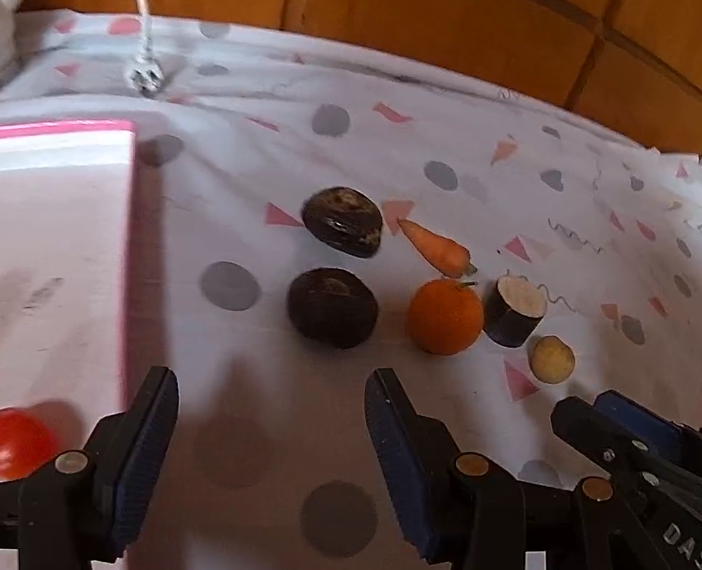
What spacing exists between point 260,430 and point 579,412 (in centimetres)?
13.5

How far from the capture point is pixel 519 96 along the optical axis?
1.600ft

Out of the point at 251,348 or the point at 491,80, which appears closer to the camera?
the point at 251,348

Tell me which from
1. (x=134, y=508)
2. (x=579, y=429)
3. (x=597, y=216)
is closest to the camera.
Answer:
(x=134, y=508)

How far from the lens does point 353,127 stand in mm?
340

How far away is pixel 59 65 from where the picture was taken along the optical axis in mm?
314

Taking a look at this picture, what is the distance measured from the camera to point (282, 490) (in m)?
0.16

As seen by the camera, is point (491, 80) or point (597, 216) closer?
point (597, 216)

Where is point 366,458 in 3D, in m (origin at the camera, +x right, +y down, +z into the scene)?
(0.009, 0.073, 0.179)

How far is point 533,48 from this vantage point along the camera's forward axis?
1.527ft

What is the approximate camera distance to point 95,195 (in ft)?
0.73

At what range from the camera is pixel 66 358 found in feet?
0.52

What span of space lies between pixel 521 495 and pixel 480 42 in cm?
51.4

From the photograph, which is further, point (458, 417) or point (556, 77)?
point (556, 77)

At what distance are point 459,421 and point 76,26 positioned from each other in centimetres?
47.0

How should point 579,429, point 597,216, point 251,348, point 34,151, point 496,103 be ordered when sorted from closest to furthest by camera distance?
point 579,429 < point 251,348 < point 34,151 < point 597,216 < point 496,103

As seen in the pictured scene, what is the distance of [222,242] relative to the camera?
9.08 inches

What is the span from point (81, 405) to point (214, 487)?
6.3cm

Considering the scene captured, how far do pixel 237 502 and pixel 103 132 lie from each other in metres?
0.22

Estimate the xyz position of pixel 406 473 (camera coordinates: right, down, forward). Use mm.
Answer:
(13, 39, 87)

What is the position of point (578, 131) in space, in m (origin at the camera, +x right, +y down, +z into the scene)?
(0.318, -0.197, 0.524)

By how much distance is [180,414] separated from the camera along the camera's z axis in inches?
6.45

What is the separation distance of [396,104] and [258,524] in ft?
1.23
